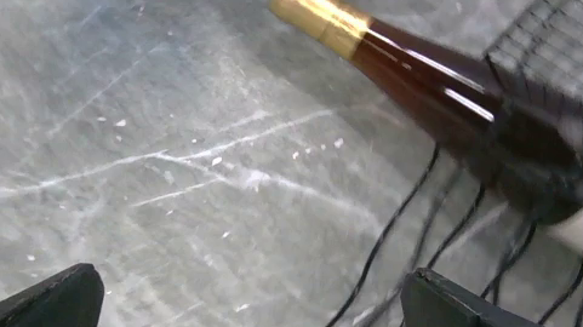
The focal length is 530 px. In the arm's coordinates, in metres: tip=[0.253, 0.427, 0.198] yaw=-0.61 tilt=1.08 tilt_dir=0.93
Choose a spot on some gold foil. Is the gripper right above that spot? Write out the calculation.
Gold foil: pixel (306, 6)
Where the gripper would land: (246, 304)
Offset right in the image: about 0.033 m
Offset up in the image: about 0.174 m
Image right, in the arm's axes = (cos(yaw), sin(yaw)) = (cos(-0.61), sin(-0.61)) = (0.820, -0.573)
Image up, in the arm's axes = (-sin(yaw), cos(yaw)) = (0.573, 0.820)
Move = offset right * image right + offset up * image up = 0.033 * (0.820, -0.573) + 0.174 * (0.573, 0.820) = (0.127, 0.124) m
New position = tip + move = (0.253, 0.427) + (0.127, 0.124) = (0.380, 0.551) m
Length of the move = sqrt(0.127^2 + 0.124^2) = 0.177 m
Lined up (within 0.02 m)? 0.177 >= 0.02, so no
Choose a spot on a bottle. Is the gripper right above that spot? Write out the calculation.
Bottle: pixel (570, 167)
Where the gripper would land: (246, 304)
Offset right in the image: about 0.176 m
Offset up in the image: about 0.072 m
Image right, in the arm's axes = (cos(yaw), sin(yaw)) = (cos(-0.61), sin(-0.61)) = (0.820, -0.573)
Image up, in the arm's axes = (-sin(yaw), cos(yaw)) = (0.573, 0.820)
Move = offset right * image right + offset up * image up = 0.176 * (0.820, -0.573) + 0.072 * (0.573, 0.820) = (0.186, -0.042) m
New position = tip + move = (0.253, 0.427) + (0.186, -0.042) = (0.439, 0.385) m
Length of the move = sqrt(0.186^2 + (-0.042)^2) = 0.191 m
Lined up (within 0.02 m)? 0.191 >= 0.02, so no
